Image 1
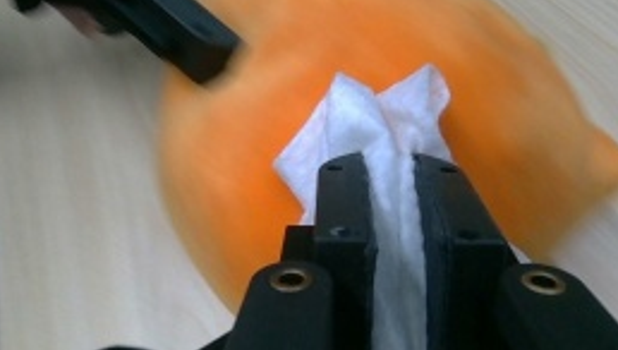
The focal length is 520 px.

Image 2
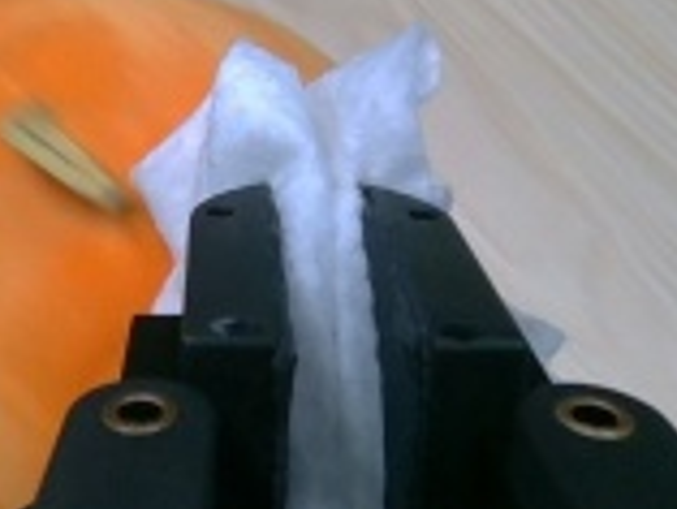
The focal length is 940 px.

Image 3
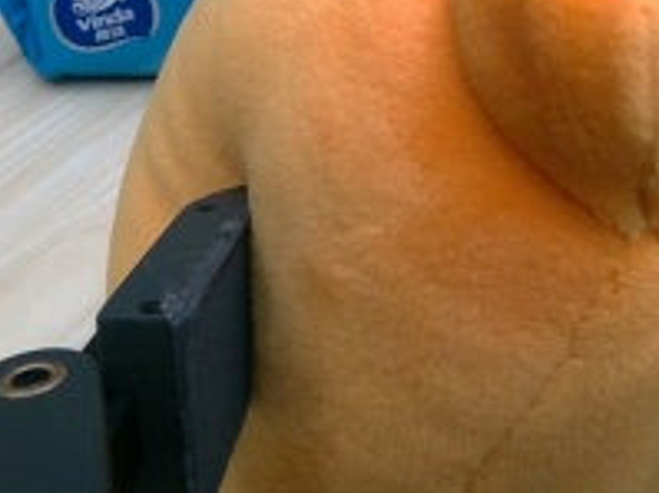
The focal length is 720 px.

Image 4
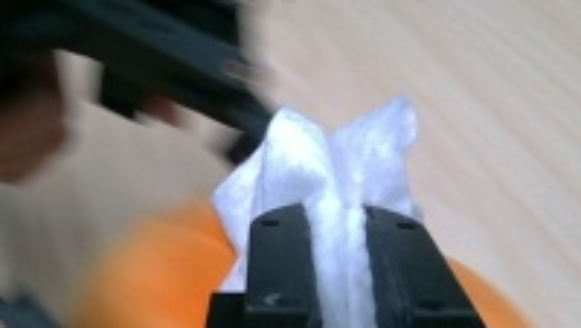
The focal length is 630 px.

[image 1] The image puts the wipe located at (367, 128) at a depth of 0.100m.
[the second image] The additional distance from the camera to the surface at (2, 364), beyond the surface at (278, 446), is 0.042m.
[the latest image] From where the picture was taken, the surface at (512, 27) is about 0.398m away.
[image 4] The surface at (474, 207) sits 0.292m from the camera.
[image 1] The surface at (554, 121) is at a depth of 0.125m.
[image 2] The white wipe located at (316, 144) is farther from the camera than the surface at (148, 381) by 0.034m.
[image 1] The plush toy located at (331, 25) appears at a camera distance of 0.130m.
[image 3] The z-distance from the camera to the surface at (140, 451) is 0.071m.
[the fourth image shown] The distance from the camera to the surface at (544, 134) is 0.332m.
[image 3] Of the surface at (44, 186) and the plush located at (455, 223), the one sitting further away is the surface at (44, 186).
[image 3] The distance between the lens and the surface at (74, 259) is 0.214m.
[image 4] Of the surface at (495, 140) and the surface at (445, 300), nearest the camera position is the surface at (445, 300).
